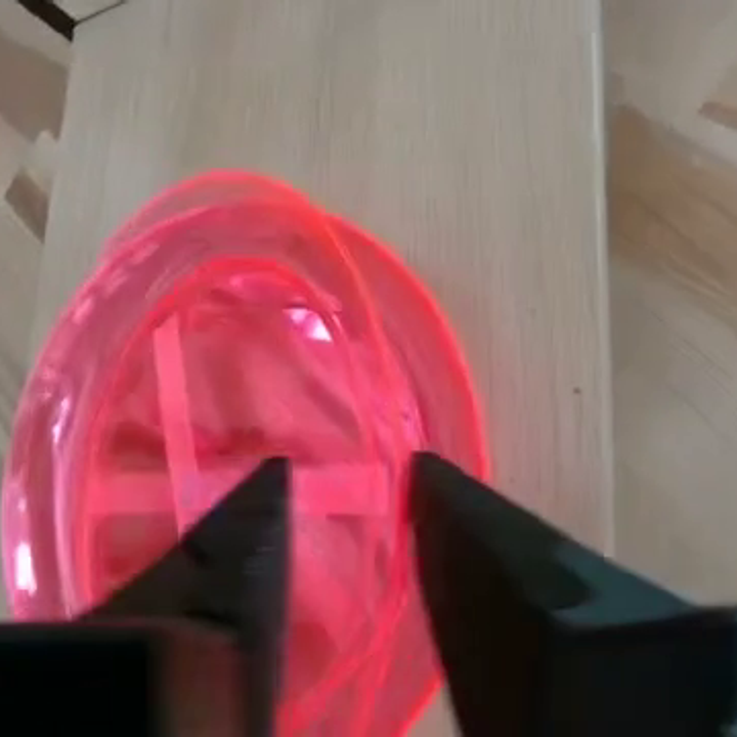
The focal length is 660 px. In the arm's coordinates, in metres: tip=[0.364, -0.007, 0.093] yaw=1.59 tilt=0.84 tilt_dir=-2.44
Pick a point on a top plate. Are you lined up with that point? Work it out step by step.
Top plate: at (236, 369)
Going straight down, the gripper lands at: (525, 509)
Offset right in the picture ~ -0.057 m
Offset up in the picture ~ 0.036 m
Picture right, in the arm's axes = (cos(yaw), sin(yaw)) = (cos(1.59), sin(1.59)) = (-0.019, 1.000)
Picture up, in the arm's axes = (-sin(yaw), cos(yaw)) = (-1.000, -0.019)
Move = offset right * picture right + offset up * picture up = -0.057 * (-0.019, 1.000) + 0.036 * (-1.000, -0.019) = (-0.035, -0.058) m
Target = tip + move = (0.364, -0.007) + (-0.035, -0.058) = (0.329, -0.065) m
Distance to move = sqrt((-0.035)**2 + (-0.058)**2) = 0.068 m
Lined up (within 0.02 m)? 0.068 >= 0.02, so no
